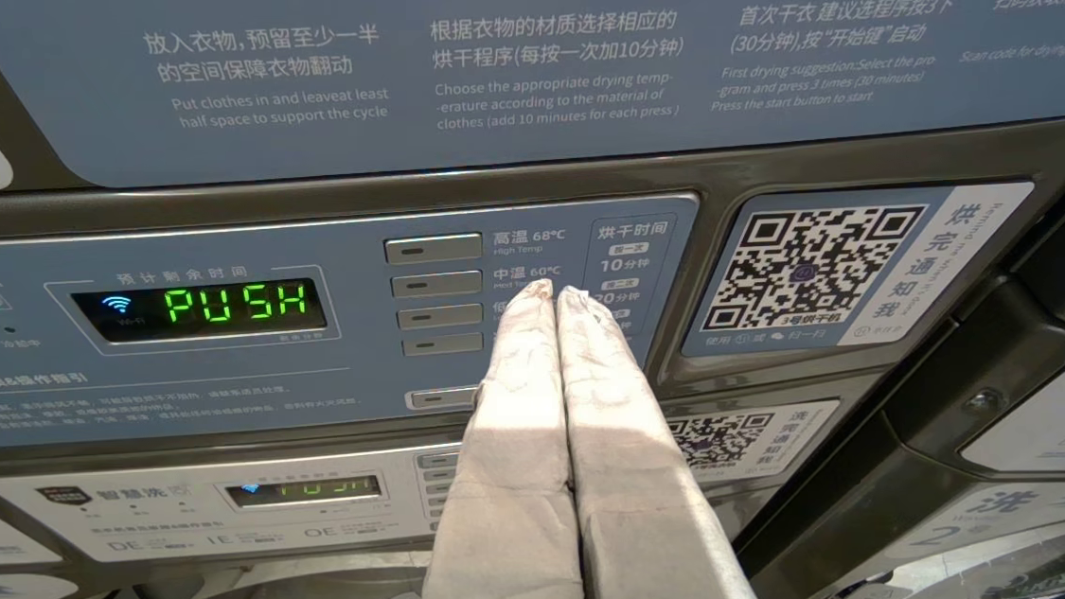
- Who's closer to the camera, the green PUSH display located at 237,305 or the QR code located at 814,265?
- The green PUSH display.
- Can u tell how long the green PUSH display located at 237,305 is
I need it in cm. No need to be exact. Spell it out.
- Seven centimetres.
